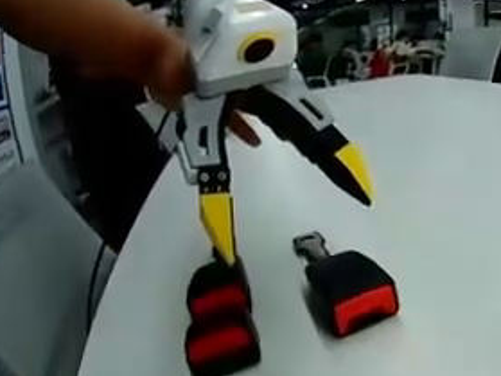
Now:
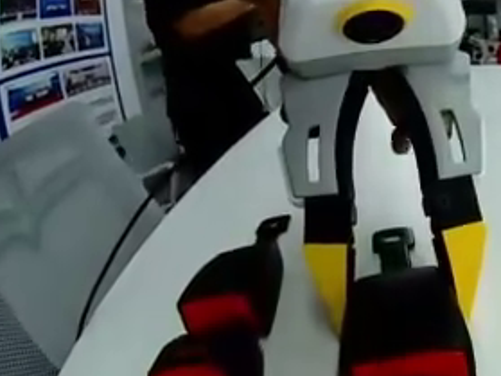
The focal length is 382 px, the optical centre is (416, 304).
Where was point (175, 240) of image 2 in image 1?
[140, 271]
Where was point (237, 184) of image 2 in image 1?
[175, 221]
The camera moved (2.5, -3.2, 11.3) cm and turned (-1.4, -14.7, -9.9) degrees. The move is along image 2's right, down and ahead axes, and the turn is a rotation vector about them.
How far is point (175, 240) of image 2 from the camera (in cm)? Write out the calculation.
Match in image 1: (140, 271)
Lens distortion: too large to triangulate
Estimated depth ~ 31.3 cm
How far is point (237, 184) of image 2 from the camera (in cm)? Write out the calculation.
Match in image 1: (175, 221)
Lens distortion: too large to triangulate
Estimated depth ~ 41.4 cm
